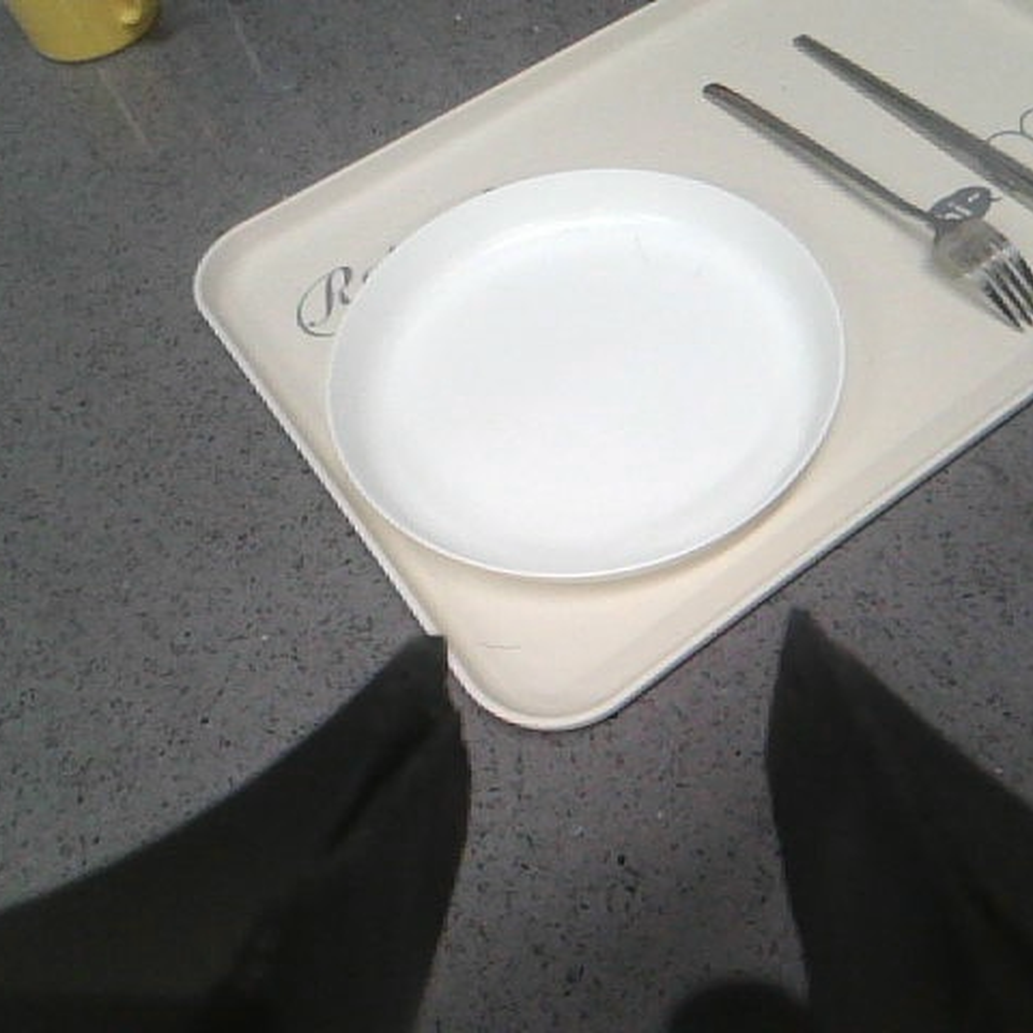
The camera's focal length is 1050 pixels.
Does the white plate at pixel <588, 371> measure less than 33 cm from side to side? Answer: Yep.
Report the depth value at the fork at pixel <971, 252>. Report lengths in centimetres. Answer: 38.4 cm.
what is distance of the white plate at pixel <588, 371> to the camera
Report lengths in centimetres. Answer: 38.8 cm.
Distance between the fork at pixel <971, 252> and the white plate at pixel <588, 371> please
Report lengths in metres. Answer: 0.145 m.
